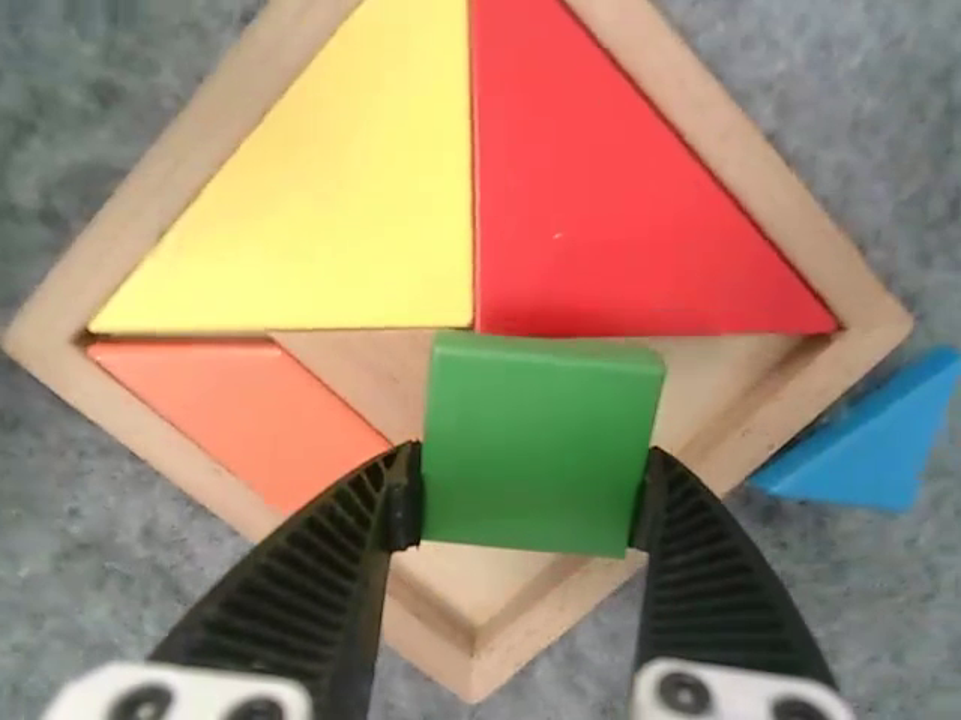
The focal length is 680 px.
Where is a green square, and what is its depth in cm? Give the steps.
Location: (541, 444)
Opposite edges: (426, 434), (646, 453)
Size in pixels = √((646 − 426)² + (453 − 434)²) = 221 px
True size ≈ 3.5 cm
Distance = focal length × true size ÷ size in pixels = 680 × 3.5 ÷ 221 = 10.8 cm
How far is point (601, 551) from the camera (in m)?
0.115
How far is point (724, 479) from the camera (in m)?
0.139
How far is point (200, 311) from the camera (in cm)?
12.3
